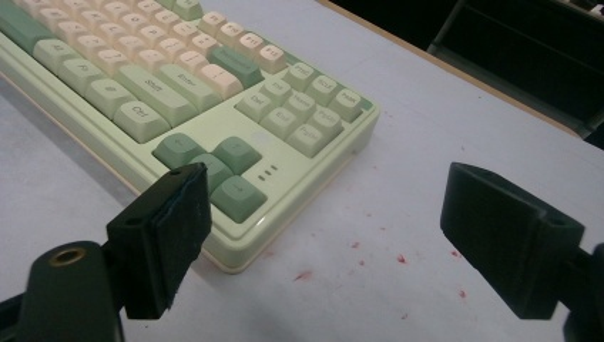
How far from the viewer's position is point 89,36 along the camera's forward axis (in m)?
0.186

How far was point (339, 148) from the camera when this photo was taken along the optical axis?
184 mm

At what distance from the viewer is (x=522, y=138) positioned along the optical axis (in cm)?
32.9

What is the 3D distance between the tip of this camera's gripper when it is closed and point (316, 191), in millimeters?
71

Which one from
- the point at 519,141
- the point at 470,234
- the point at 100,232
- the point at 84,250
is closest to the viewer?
the point at 84,250

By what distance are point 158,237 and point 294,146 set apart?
115 millimetres

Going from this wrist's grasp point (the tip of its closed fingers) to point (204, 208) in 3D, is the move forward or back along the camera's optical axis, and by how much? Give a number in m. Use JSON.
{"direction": "back", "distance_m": 0.019}

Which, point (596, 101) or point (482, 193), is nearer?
point (482, 193)

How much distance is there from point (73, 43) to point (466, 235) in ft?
0.745

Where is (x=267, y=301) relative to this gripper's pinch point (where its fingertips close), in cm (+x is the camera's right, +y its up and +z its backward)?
(-2.4, -5.1, -2.5)

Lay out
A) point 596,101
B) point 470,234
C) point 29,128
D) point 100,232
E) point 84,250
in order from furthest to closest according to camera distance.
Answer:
point 596,101
point 29,128
point 100,232
point 470,234
point 84,250

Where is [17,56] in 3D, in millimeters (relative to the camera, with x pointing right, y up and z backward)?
(-156, 63, -170)

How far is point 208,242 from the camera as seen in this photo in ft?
0.443

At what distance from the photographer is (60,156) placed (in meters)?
0.158

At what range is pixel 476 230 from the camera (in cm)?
8.3

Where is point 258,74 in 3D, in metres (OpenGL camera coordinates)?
(-0.028, 0.063, -0.204)

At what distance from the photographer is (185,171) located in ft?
0.293

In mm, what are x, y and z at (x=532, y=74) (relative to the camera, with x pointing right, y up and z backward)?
(1034, 431, -1377)

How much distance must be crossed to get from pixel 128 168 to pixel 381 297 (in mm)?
137

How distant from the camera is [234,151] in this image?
0.153 meters

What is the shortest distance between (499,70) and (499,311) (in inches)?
62.99

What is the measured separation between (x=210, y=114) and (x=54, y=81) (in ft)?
0.269

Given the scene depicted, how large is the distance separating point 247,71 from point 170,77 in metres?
0.046

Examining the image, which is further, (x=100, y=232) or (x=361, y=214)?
(x=361, y=214)

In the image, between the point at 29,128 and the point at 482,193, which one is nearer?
the point at 482,193

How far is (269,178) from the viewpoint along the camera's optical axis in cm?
15.6

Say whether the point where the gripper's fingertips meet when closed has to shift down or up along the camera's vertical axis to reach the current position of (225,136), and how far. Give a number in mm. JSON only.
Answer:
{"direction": "up", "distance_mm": 25}
